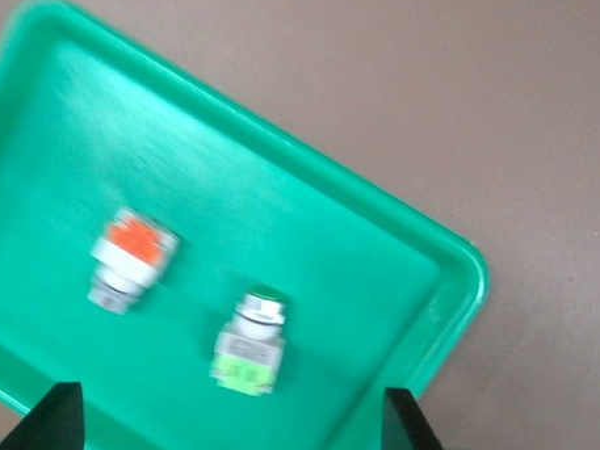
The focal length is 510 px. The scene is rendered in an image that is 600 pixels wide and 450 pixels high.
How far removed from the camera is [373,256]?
329mm

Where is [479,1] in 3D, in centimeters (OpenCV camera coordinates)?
(10.8, -13.4, 31.1)

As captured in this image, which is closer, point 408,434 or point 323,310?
point 408,434

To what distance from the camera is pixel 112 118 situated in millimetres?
325

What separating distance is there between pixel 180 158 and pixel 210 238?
0.06 meters

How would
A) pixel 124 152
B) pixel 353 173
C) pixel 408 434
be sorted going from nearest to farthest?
pixel 408 434 < pixel 353 173 < pixel 124 152

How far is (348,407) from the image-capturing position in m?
0.34

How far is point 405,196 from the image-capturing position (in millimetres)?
324

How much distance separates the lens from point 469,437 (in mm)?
341

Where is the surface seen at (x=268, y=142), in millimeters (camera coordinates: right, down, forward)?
(-19, -50, 309)

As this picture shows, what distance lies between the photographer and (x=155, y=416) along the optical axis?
0.35m

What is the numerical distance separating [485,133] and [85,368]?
307mm

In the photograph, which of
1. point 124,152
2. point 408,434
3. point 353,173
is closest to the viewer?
point 408,434

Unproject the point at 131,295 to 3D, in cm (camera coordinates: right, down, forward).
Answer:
(-10.7, 4.5, 31.7)

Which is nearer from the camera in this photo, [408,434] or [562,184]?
[408,434]

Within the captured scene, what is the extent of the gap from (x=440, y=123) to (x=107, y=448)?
30.3 cm

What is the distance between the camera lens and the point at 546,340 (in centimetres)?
33.2

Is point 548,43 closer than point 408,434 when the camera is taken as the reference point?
No

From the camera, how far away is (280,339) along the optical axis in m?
0.33

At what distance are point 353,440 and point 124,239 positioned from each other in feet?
0.64

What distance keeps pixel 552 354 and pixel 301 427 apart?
168 millimetres

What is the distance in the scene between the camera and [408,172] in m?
0.32

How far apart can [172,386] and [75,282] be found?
0.10 m
